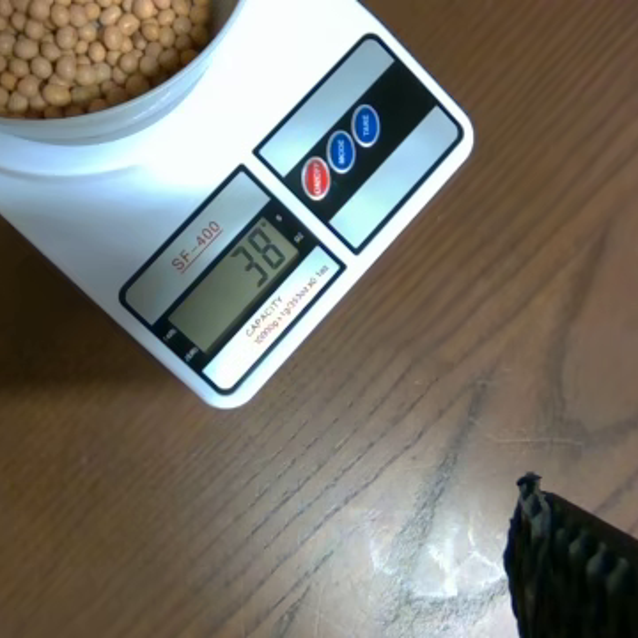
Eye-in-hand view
To drag the scale @ (215, 220) toward the middle of the image, which side of it do you hold, left or right?
right
Was the camera aimed too far right to have the scale @ (215, 220) centred?
yes
